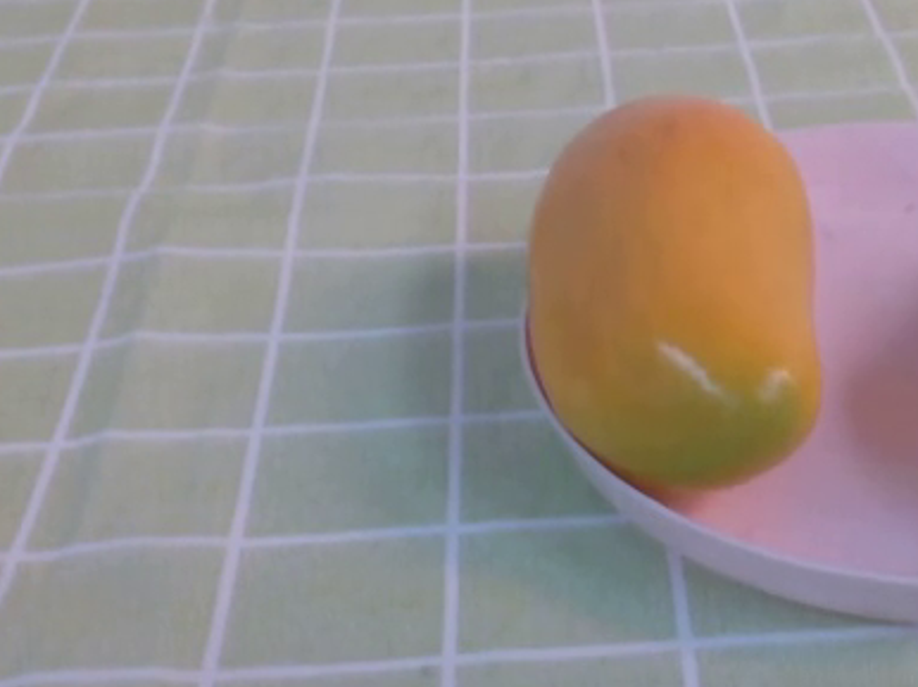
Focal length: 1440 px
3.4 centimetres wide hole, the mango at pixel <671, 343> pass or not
No
